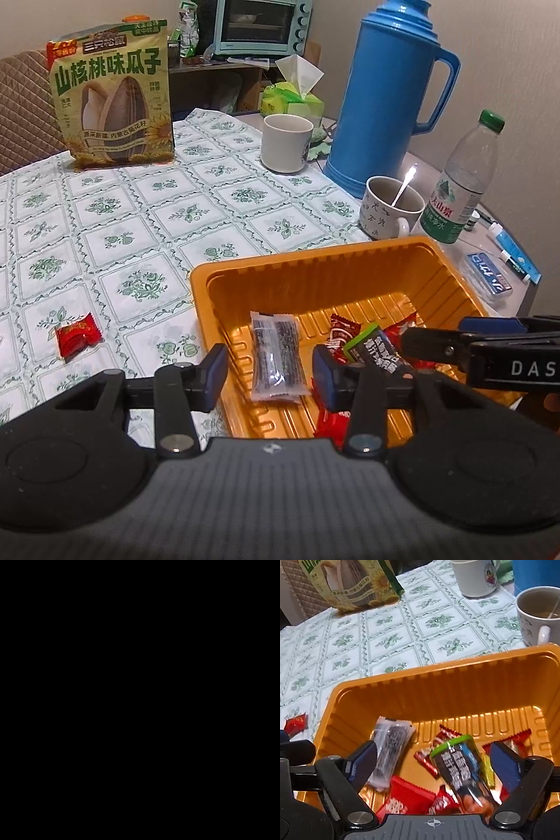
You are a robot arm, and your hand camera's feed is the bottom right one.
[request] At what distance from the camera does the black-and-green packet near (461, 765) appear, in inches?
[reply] It's 8.9 in away.
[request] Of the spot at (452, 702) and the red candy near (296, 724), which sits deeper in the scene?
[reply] The red candy near (296, 724) is the more distant one.
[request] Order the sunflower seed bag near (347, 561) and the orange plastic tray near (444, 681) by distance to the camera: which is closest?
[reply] The orange plastic tray is closest.
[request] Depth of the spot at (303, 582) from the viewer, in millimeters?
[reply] About 1104 mm from the camera.
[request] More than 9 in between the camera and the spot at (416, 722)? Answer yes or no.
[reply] yes
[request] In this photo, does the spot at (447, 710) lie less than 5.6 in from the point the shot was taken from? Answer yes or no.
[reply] no
